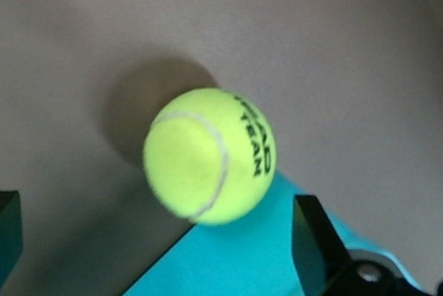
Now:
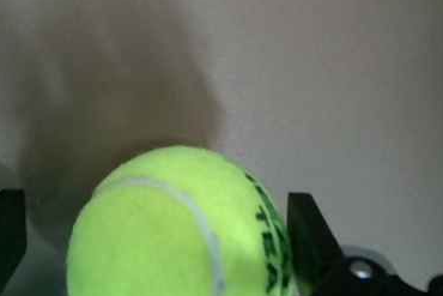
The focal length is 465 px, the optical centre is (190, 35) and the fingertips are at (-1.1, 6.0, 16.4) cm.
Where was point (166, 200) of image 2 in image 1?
[189, 120]
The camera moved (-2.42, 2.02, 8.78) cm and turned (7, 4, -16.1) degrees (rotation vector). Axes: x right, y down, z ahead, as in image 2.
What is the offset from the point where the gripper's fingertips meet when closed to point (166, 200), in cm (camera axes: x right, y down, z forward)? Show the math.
Match in image 1: (189, 120)
Lens distortion: small
Without the rotation = (189, 120) rotated by (-7, -4, 16.1) degrees = (124, 172)
Parallax in x = 124 − 166 = -42 px
Pixels from centre = 124 − 190 = -66 px
Depth = (focal length × move right − pixels from centre × move ahead) ÷ parallax = (465 × (-2.42) − (-66) × 8.78) ÷ (-42) = (-1125.3 − (-579.48)) ÷ (-42) = -545.82 ÷ (-42) = 13.0 cm
Right of the camera = (x − centre x) × depth ÷ focal length = (166 − 190) × 13.0 ÷ 465 = -0.7 cm
Down from the camera = (y − centre y) × depth ÷ focal length = (200 − 35) × 13.0 ÷ 465 = 4.6 cm
Offset = (right, down, depth) − fingertips = (-0.7, 4.6, 13.0) − (-1.1, 6.0, 16.4) = (0.4, -1.4, -3.4) cm
Would closing now pinch that exact spot? maybe
